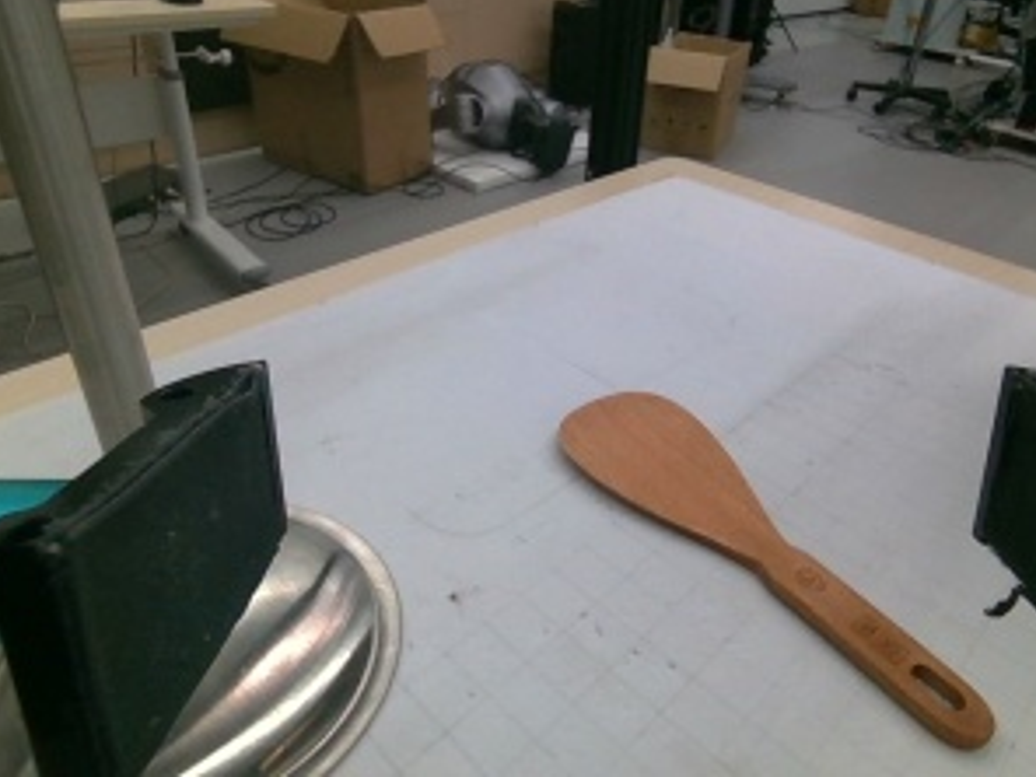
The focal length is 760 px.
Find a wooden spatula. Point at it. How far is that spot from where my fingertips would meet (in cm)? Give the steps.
Where the fingertips would meet: pixel (622, 400), depth ≈ 11.2 cm
Wooden spatula: pixel (638, 442), depth ≈ 38.4 cm
Forward = object depth − fingertip depth = 38.4 − 11.2 = 27.2 cm
Right of the fingertips ≈ 3.4 cm
Down from the fingertips ≈ 3.8 cm
Distance = √(forward² + right² + down²) = √(27.2² + 3.4² + 3.8²) = 27.7 cm
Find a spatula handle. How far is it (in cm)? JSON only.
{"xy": [915, 680], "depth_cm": 27.6}
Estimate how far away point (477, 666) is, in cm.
27.8
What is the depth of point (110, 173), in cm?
208.9
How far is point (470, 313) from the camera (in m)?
0.499
